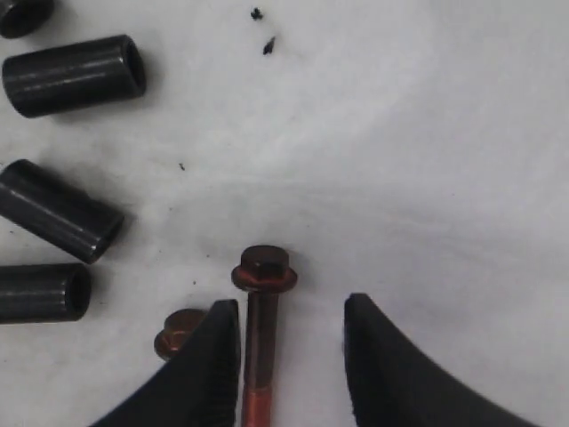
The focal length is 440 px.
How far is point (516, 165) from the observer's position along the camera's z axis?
0.468 feet

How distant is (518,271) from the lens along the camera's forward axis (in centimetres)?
15.0

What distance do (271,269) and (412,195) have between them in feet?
0.171

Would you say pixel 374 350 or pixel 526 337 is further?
pixel 526 337

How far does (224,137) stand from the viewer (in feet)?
0.444

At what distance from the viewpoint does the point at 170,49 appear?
130 millimetres

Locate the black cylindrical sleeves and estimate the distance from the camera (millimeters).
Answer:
(76,75), 117 millimeters

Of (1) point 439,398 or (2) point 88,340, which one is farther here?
(2) point 88,340

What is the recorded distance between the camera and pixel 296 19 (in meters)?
0.130

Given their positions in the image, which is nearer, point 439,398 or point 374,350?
point 439,398

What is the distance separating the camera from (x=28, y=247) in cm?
13.8

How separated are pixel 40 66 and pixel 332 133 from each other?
8.4 centimetres

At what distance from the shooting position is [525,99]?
139 millimetres

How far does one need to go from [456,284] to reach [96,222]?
4.60 inches

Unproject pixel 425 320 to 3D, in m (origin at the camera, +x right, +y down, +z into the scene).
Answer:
(0.047, 0.043, 0.151)

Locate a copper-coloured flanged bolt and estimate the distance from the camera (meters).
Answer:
[264,271], 0.133 meters

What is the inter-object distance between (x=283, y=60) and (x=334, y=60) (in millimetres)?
16

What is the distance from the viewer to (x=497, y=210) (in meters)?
0.145

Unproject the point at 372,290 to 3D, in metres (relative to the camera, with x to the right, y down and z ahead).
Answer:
(0.029, 0.032, 0.148)
